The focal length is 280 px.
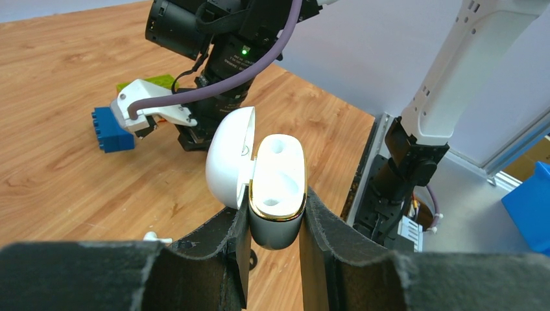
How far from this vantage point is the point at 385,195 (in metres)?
0.487

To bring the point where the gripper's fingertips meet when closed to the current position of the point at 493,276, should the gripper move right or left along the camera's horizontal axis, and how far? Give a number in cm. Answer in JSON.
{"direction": "right", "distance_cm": 2.7}

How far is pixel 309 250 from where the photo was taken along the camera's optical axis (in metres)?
0.093

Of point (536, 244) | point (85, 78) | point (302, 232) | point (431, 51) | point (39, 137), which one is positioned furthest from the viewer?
point (431, 51)

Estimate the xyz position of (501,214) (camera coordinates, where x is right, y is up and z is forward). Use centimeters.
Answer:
(47.5, -12.2, 59.4)

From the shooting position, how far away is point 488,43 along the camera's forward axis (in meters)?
0.301

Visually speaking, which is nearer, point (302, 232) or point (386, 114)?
point (302, 232)

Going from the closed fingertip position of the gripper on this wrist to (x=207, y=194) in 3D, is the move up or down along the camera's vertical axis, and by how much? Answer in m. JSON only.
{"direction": "down", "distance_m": 0.034}

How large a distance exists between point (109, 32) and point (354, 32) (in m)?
0.556

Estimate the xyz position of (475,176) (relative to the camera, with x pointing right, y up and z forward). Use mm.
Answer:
(473, -45, 673)

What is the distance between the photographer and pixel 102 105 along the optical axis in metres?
0.450

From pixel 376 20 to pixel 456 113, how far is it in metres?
0.373

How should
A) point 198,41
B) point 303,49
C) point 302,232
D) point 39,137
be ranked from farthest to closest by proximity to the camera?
point 303,49 → point 39,137 → point 198,41 → point 302,232

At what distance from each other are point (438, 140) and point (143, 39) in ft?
2.070

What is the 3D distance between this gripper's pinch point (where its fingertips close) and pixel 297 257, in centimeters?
25.2

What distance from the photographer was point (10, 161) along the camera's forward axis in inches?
13.36

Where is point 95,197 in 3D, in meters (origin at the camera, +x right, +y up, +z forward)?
(-0.227, -0.048, 0.341)

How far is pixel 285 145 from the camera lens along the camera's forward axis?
0.417 ft

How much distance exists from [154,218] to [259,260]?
0.467 feet

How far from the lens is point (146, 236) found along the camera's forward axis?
0.321m

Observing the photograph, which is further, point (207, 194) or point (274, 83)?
point (274, 83)

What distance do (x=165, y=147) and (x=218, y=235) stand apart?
384 millimetres

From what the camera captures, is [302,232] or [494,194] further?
[494,194]

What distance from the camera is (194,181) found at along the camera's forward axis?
0.405m

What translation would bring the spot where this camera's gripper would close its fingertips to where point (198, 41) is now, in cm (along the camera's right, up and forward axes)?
(-8.0, 13.3, 12.7)

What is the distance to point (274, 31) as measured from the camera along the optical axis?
0.265 m

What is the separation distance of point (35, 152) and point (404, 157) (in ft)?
1.654
